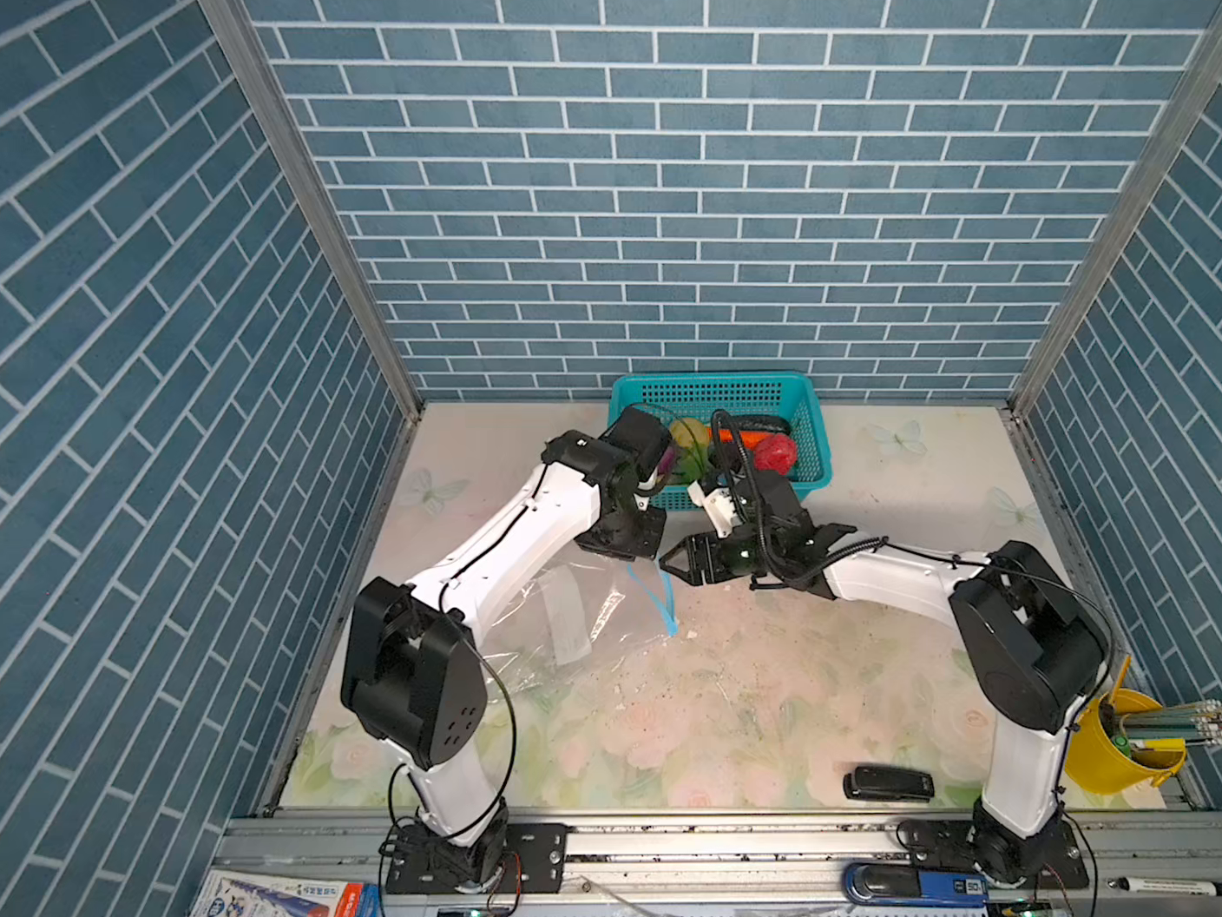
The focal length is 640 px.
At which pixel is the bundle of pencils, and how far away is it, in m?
(1198, 722), 0.694 m
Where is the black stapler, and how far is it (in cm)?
(896, 781), 78.4 cm
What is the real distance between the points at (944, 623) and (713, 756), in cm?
41.3
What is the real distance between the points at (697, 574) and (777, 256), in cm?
53.0
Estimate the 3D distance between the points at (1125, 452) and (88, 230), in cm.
130.3
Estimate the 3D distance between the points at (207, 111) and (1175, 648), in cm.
140.5
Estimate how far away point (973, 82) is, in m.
0.833
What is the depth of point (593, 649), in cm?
88.8
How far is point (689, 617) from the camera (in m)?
0.956
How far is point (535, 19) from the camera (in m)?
0.776
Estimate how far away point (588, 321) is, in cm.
112.2
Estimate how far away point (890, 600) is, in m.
0.620
